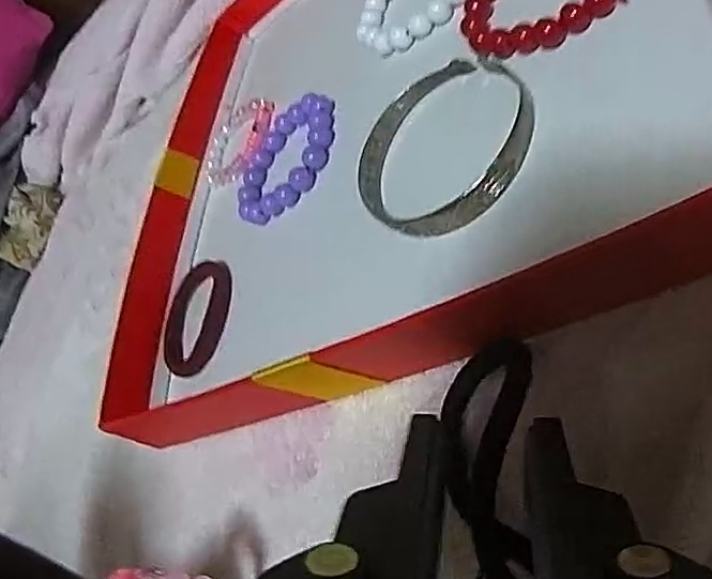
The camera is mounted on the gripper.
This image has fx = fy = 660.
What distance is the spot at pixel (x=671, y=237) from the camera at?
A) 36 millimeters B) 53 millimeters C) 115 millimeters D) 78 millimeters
C) 115 millimeters
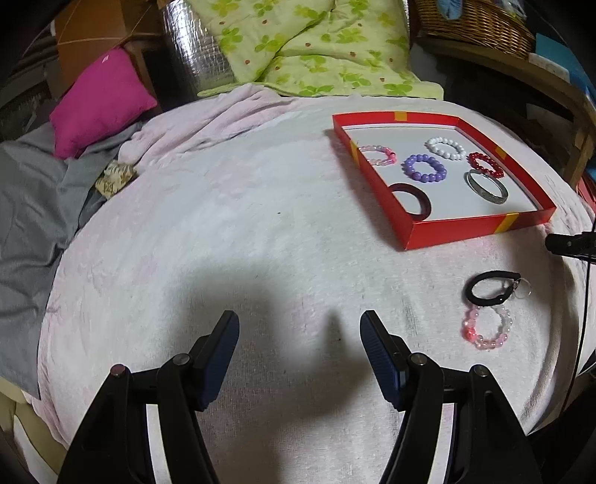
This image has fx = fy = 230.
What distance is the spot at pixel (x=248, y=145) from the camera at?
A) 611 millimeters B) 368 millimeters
B) 368 millimeters
